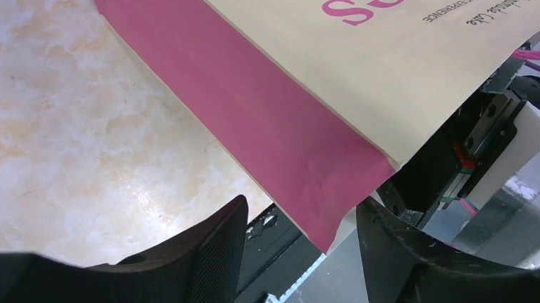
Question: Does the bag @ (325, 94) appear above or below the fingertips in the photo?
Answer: above

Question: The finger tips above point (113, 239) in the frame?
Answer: yes

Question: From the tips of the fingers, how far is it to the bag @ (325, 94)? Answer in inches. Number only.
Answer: 2.3

